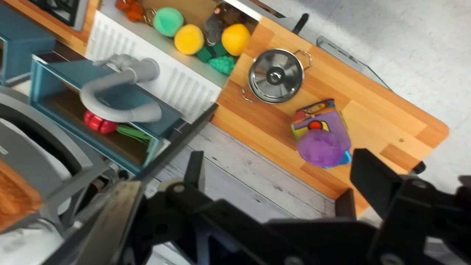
If the two vertical halves of the frame changed places, would the round purple plush toy be found to the left of the centre line?
Answer:
Yes.
Suppose a fan blew on the round purple plush toy from the side that faces the centre of the picture. Which way would it get pushed, left or right?
Answer:
Right.
